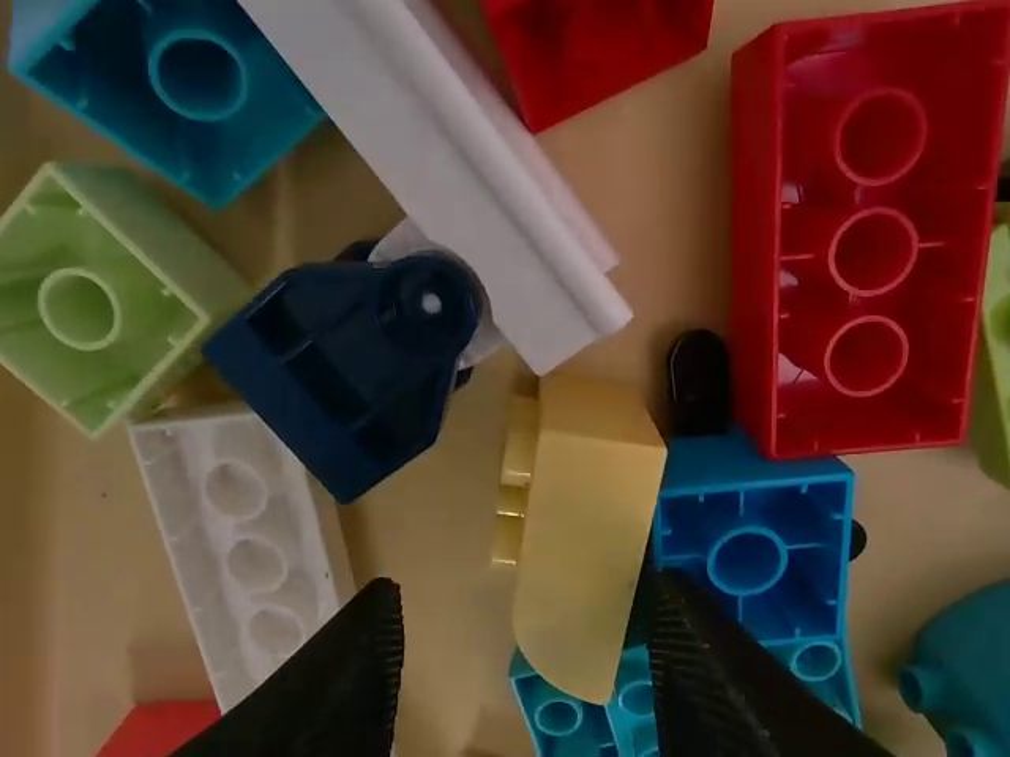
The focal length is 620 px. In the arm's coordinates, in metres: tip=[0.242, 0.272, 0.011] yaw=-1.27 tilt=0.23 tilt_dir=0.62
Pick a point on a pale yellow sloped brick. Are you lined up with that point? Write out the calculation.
Pale yellow sloped brick: at (594, 511)
Spot straight below the gripper: (526, 572)
Error right in the picture ≈ 0.011 m
Error up in the picture ≈ 0.012 m
Picture right, in the arm's axes = (cos(yaw), sin(yaw)) = (cos(-1.27), sin(-1.27)) = (0.296, -0.955)
Picture up, in the arm's axes = (-sin(yaw), cos(yaw)) = (0.955, 0.296)
Move = error right · picture right + error up · picture up = 0.011 · (0.296, -0.955) + 0.012 · (0.955, 0.296) = (0.015, -0.007) m
Goal = tip + move = (0.242, 0.272) + (0.015, -0.007) = (0.257, 0.265) m
Distance to move = √(0.015² + (-0.007)²) = 0.017 m
Lined up (within 0.02 m)? 0.017 < 0.02, so yes
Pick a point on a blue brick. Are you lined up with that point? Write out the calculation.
Blue brick: at (750, 554)
Spot straight below the gripper: (526, 572)
Error right in the picture ≈ 0.041 m
Error up in the picture ≈ -0.001 m
Picture right, in the arm's axes = (cos(yaw), sin(yaw)) = (cos(-1.27), sin(-1.27)) = (0.296, -0.955)
Picture up, in the arm's axes = (-sin(yaw), cos(yaw)) = (0.955, 0.296)
Move = error right · picture right + error up · picture up = 0.041 · (0.296, -0.955) + (-0.001) · (0.955, 0.296) = (0.011, -0.039) m
Goal = tip + move = (0.242, 0.272) + (0.011, -0.039) = (0.253, 0.233) m
Distance to move = √(0.011² + (-0.039)²) = 0.041 m
Lined up (within 0.02 m)? 0.041 ≥ 0.02, so no
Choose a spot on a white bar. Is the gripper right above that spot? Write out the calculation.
White bar: at (458, 175)
Spot straight below the gripper: (526, 572)
Error right in the picture ≈ -0.008 m
Error up in the picture ≈ 0.063 m
Picture right, in the arm's axes = (cos(yaw), sin(yaw)) = (cos(-1.27), sin(-1.27)) = (0.296, -0.955)
Picture up, in the arm's axes = (-sin(yaw), cos(yaw)) = (0.955, 0.296)
Move = error right · picture right + error up · picture up = -0.008 · (0.296, -0.955) + 0.063 · (0.955, 0.296) = (0.058, 0.026) m
Goal = tip + move = (0.242, 0.272) + (0.058, 0.026) = (0.300, 0.298) m
Distance to move = √(0.058² + 0.026²) = 0.064 m
Lined up (within 0.02 m)? 0.064 ≥ 0.02, so no
